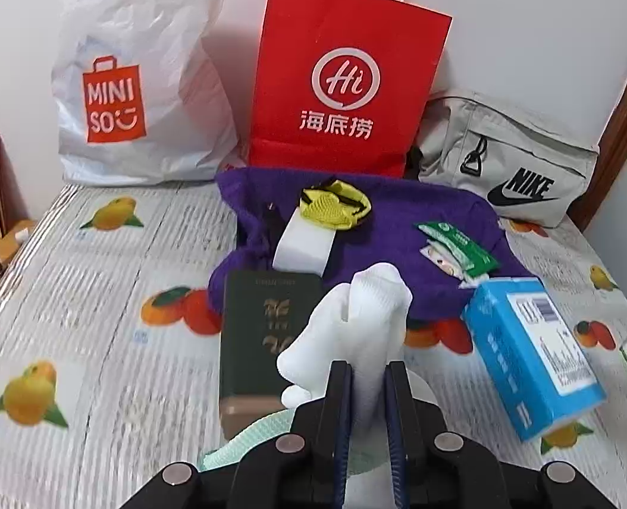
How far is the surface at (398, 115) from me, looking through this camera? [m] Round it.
0.45 metres.
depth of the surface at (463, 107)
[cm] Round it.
47 centimetres.
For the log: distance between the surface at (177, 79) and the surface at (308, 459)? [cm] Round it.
38 centimetres.
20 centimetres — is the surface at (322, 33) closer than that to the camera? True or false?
False.
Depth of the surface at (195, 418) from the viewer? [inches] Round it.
10 inches.
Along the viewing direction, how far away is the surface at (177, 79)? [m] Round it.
0.34 metres.
